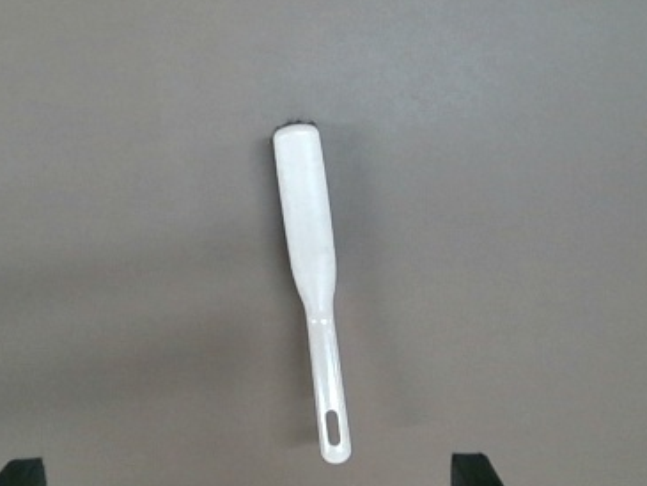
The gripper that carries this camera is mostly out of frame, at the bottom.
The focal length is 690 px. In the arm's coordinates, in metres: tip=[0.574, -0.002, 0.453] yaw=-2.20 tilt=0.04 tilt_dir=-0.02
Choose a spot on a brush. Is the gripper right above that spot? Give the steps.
Brush: pixel (311, 254)
Spot straight below the gripper: (288, 247)
Offset right in the picture ≈ 0.019 m
Offset up in the picture ≈ -0.005 m
Picture right, in the arm's axes = (cos(yaw), sin(yaw)) = (cos(-2.20), sin(-2.20)) = (-0.589, -0.808)
Picture up, in the arm's axes = (-sin(yaw), cos(yaw)) = (0.808, -0.589)
Move = offset right × picture right + offset up × picture up = 0.019 × (-0.589, -0.808) + (-0.005) × (0.808, -0.589) = (-0.015, -0.012) m
Target = tip + move = (0.574, -0.002) + (-0.015, -0.012) = (0.559, -0.014) m
Length of the move = √((-0.015)² + (-0.012)²) = 0.019 m
Lined up (within 0.02 m)? 0.019 < 0.02, so yes
